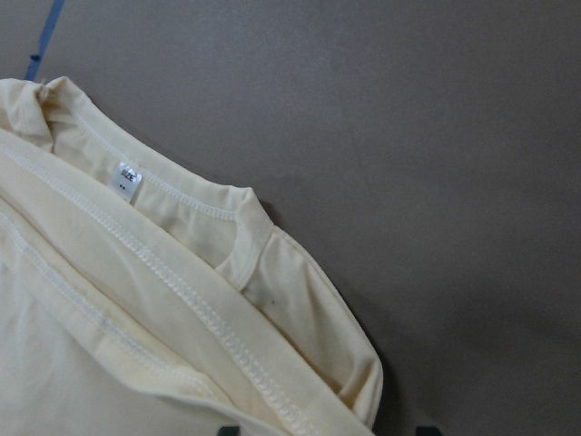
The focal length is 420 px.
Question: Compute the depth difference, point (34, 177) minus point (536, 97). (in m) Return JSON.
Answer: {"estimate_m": 0.106}

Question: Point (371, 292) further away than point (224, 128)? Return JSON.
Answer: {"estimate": false}

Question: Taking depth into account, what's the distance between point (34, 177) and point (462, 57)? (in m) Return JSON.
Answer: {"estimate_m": 0.247}

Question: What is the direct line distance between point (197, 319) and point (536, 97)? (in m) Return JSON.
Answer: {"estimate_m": 0.161}

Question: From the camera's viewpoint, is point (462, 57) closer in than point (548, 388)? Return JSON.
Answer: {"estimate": false}

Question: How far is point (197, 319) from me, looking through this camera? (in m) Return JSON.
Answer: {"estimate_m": 0.186}

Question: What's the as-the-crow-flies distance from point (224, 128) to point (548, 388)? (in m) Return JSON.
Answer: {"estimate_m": 0.171}

